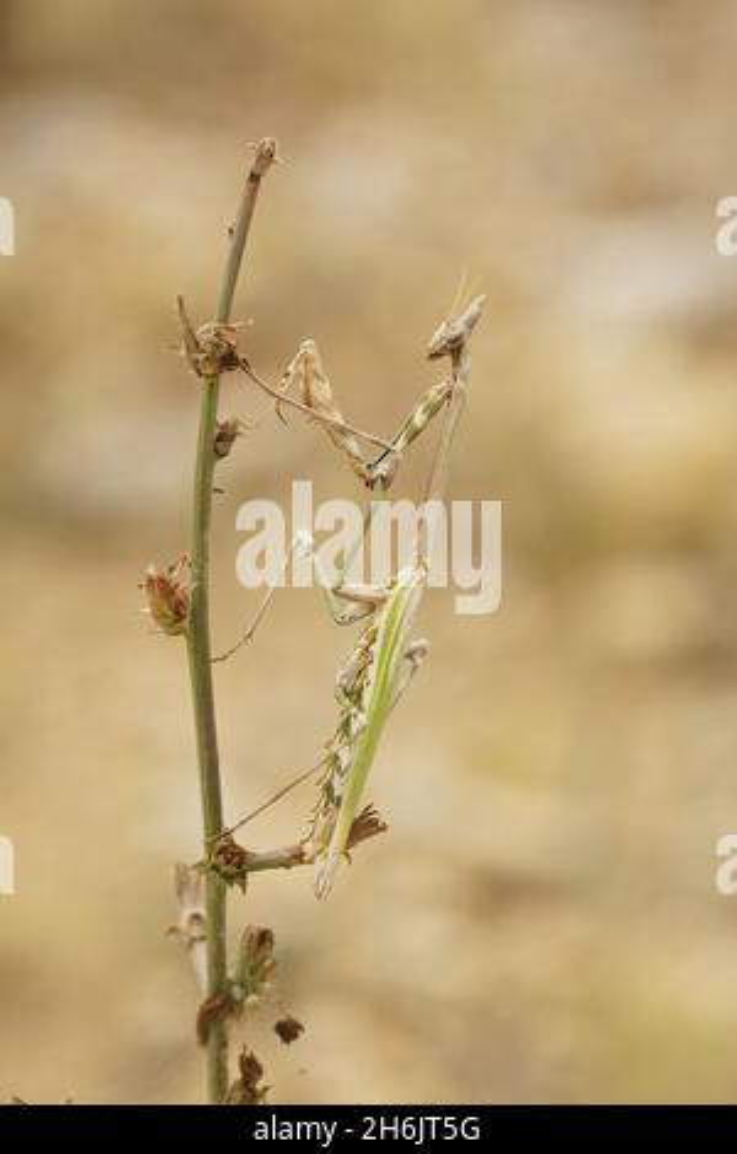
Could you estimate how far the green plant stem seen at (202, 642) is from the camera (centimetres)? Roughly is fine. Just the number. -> 25
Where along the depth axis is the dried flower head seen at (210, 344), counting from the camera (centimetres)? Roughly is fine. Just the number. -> 24
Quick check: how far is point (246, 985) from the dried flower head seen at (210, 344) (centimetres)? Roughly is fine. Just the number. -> 7
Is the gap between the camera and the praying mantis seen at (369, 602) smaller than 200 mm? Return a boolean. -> False
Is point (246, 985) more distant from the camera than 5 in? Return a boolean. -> True
